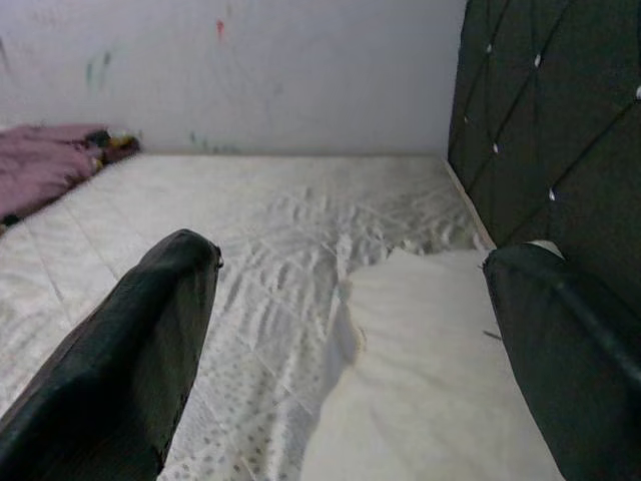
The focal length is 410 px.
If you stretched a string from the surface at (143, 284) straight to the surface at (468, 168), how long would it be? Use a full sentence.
The distance of the surface at (143, 284) from the surface at (468, 168) is about 105.2 centimeters.
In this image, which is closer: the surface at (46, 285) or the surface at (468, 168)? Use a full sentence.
Out of the surface at (46, 285) and the surface at (468, 168), closest to the camera is the surface at (46, 285).
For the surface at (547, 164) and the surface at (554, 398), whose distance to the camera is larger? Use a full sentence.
From the camera's viewpoint, the farther of the surface at (547, 164) and the surface at (554, 398) is the surface at (547, 164).
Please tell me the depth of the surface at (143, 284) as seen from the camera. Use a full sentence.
From the lens, the surface at (143, 284) is about 7.0 centimeters away.
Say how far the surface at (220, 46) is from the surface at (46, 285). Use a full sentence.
The distance separating the surface at (220, 46) and the surface at (46, 285) is roughly 84.1 centimeters.
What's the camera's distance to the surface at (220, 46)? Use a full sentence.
Relative to the camera, the surface at (220, 46) sits at a depth of 123.2 centimeters.
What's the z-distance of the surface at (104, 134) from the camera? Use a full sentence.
The z-distance from the camera to the surface at (104, 134) is 129.4 centimeters.
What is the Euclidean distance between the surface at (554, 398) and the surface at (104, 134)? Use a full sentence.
The surface at (554, 398) and the surface at (104, 134) sit about 146.4 centimeters from each other.
